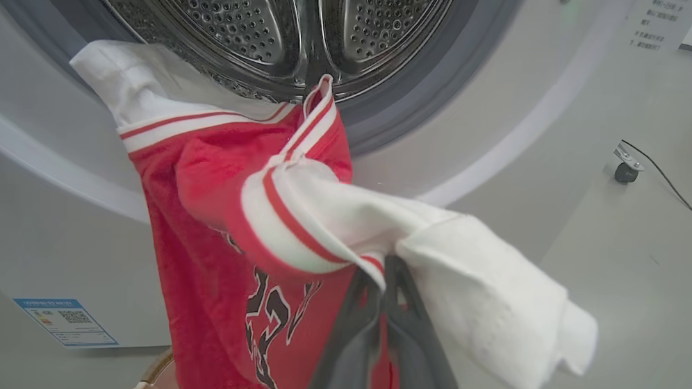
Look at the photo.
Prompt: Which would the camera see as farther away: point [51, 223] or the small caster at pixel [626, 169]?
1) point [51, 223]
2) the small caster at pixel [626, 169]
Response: 2)

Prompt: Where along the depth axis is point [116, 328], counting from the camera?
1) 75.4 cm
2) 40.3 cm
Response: 2)

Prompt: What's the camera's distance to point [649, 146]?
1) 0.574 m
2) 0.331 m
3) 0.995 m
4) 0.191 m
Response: 3)

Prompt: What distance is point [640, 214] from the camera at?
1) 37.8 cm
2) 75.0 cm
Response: 2)

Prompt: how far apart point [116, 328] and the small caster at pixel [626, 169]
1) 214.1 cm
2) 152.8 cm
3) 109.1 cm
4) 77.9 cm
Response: 3)

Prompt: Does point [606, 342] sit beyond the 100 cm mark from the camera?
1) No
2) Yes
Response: 1)

